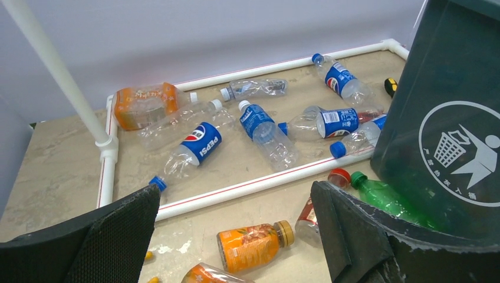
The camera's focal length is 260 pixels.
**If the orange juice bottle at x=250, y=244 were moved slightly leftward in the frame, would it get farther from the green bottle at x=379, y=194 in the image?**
Yes

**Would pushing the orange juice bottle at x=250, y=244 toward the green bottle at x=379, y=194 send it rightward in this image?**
Yes

